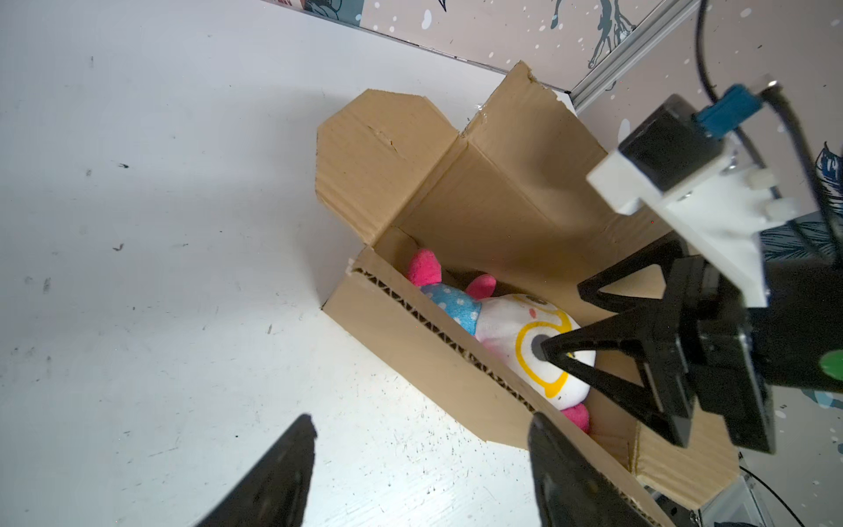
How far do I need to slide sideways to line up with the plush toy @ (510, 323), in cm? About 8.3 centimeters to the right.
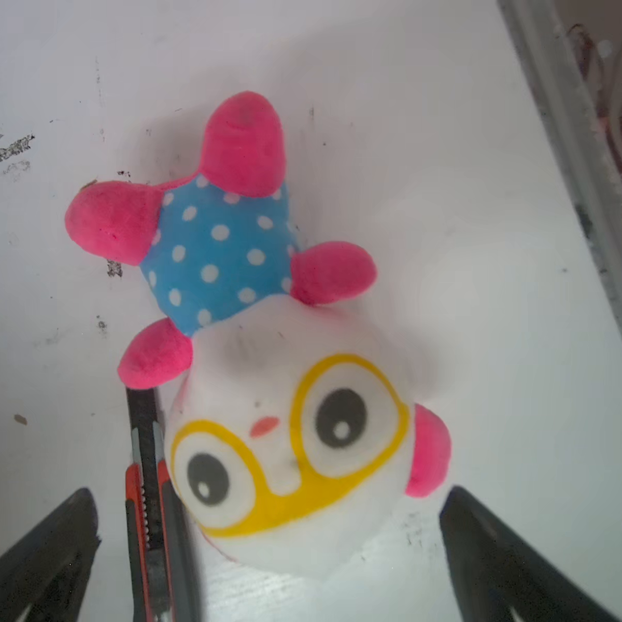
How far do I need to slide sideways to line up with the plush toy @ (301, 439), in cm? About 1.2 centimeters to the right.
